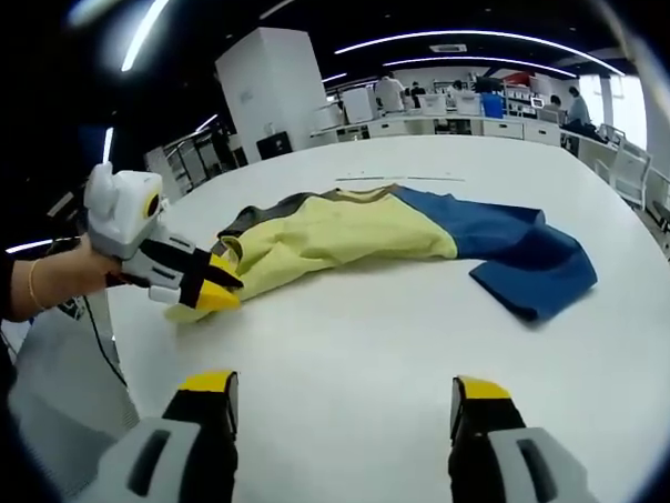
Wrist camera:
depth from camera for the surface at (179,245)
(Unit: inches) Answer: Close to 8.6 in.
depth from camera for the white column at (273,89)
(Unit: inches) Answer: Close to 89.8 in.
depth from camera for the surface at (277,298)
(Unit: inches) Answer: Close to 9.4 in.
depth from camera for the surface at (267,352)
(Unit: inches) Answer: Close to 7.2 in.
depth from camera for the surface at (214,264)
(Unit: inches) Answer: Close to 9.3 in.
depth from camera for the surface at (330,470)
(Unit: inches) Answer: Close to 3.7 in.
